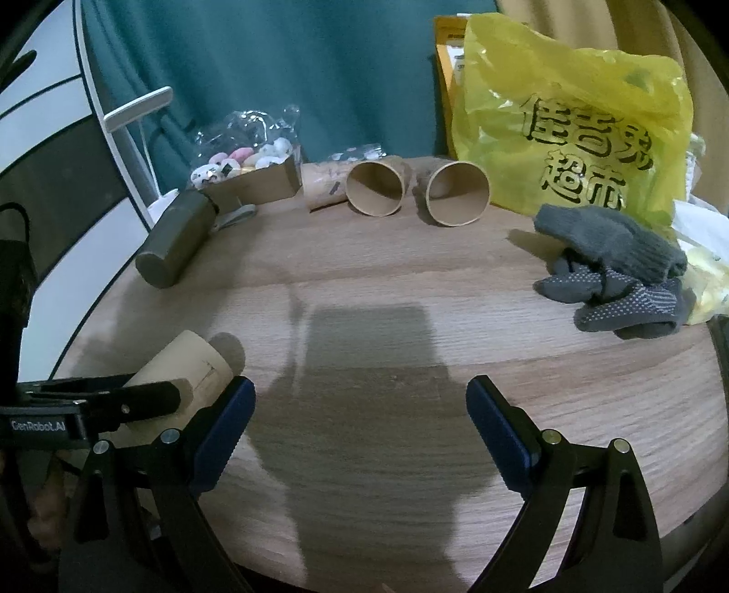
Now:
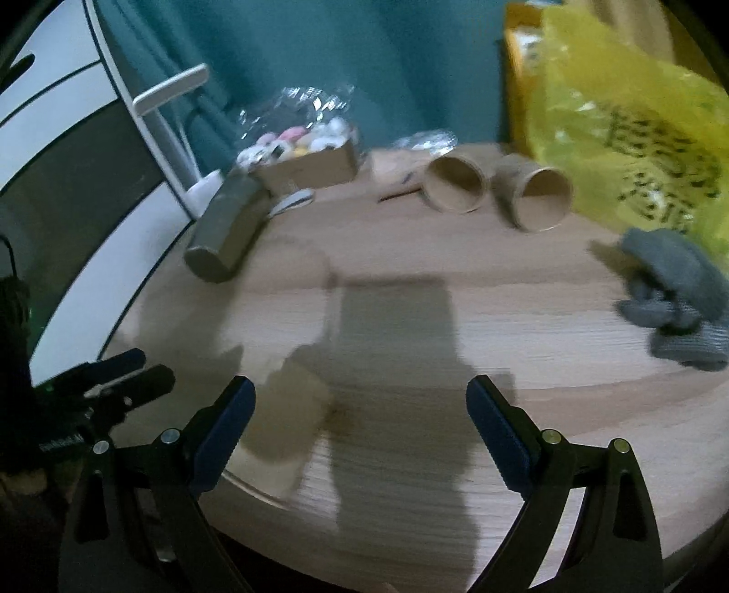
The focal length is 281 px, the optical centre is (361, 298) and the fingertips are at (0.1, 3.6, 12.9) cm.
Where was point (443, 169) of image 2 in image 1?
[363, 175]
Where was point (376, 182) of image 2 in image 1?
[306, 192]
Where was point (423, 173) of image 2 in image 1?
[346, 180]
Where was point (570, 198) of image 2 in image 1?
[489, 192]
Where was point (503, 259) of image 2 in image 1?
[424, 252]
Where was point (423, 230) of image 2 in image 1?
[349, 232]
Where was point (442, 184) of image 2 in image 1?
[364, 190]
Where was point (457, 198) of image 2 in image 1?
[379, 202]
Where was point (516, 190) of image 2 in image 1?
[428, 188]
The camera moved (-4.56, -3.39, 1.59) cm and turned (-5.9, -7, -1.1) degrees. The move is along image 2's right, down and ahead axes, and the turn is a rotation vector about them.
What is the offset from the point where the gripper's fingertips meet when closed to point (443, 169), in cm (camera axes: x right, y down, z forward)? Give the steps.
In image 1: (363, 175)
Lens distortion: too large to triangulate
Depth by eye ≈ 29.6 cm
Right of the camera ≈ 9.6 cm
Down from the camera ≈ -15.1 cm
Offset = (right, down, depth) - fingertips = (9.6, -15.1, 29.6) - (0.1, 3.6, 12.9) = (9.5, -18.7, 16.7) cm
Would the fingertips close on that exact spot? no
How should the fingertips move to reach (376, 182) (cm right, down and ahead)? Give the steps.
In image 1: (306, 192)
Lens distortion: too large to triangulate
Depth by eye ≈ 31.9 cm
Right of the camera ≈ 1.9 cm
Down from the camera ≈ -14.0 cm
Offset = (right, down, depth) - fingertips = (1.9, -14.0, 31.9) - (0.1, 3.6, 12.9) = (1.8, -17.6, 19.0) cm
Would the fingertips close on that exact spot? no
